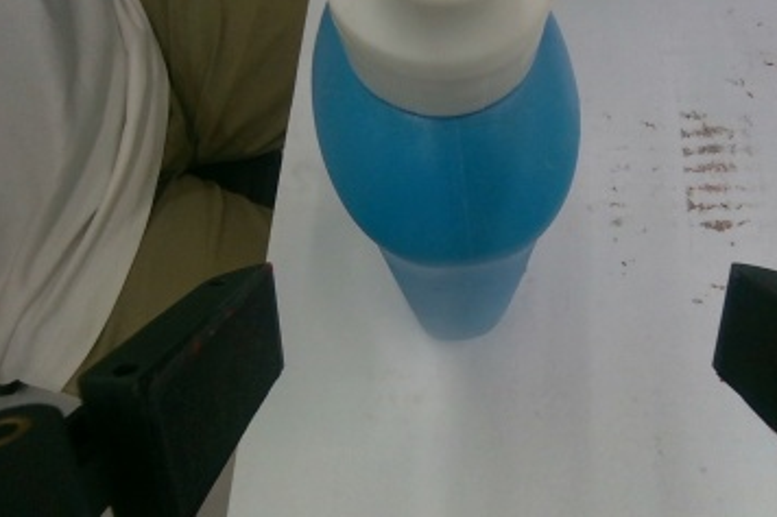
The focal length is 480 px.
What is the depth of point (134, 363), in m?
0.062
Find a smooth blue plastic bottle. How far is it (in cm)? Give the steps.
Position in the image: (452, 184)
Endpoints: (330, 174), (570, 179)
Apparent size = √((570 - 330)² + (179 - 174)²) = 240 px
True size ≈ 4.4 cm
Depth = focal length · true size / apparent size = 480 · 4.4 / 240 = 8.8 cm
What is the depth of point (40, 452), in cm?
5.3
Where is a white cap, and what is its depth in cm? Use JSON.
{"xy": [439, 46], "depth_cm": 6.0}
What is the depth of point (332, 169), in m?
0.088
